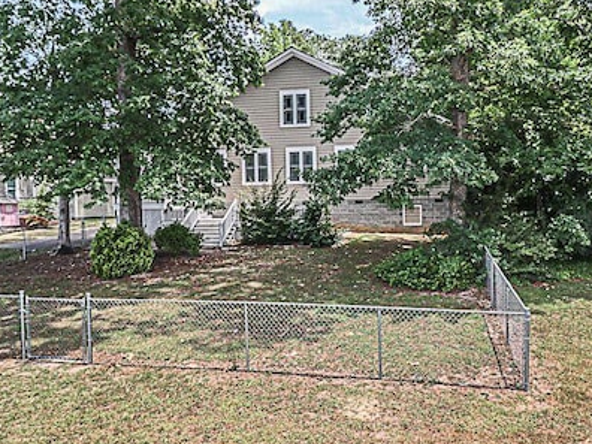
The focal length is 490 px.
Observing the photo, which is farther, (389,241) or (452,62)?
(389,241)

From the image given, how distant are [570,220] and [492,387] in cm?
706

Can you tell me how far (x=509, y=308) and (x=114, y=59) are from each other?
1136 cm

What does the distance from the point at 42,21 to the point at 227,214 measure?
855cm

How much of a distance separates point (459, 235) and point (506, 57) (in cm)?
415

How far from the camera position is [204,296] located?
10937mm

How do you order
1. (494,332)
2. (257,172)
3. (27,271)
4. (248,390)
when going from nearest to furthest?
1. (248,390)
2. (494,332)
3. (27,271)
4. (257,172)

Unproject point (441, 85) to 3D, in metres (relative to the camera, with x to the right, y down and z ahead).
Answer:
(3.17, -2.94, 10.31)

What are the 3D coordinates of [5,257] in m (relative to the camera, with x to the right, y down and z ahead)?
(-9.28, 1.16, 16.78)

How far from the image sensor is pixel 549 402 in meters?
5.21

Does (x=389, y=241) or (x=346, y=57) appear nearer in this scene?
(x=346, y=57)

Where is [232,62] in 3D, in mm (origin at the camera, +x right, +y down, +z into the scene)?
(-1814, -4698, 14626)

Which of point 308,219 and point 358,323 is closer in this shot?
point 358,323

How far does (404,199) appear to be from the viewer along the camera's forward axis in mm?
11695

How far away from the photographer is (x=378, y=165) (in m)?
10.6

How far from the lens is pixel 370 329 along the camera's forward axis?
7940mm

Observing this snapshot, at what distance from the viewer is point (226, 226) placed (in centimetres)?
1893

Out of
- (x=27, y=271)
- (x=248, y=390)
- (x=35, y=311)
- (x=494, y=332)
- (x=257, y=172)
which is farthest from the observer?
(x=257, y=172)

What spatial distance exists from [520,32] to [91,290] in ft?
37.0

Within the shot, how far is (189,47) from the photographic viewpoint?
43.4ft

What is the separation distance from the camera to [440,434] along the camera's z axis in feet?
15.5

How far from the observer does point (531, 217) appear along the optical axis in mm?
12275

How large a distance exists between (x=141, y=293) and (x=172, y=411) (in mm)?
6206
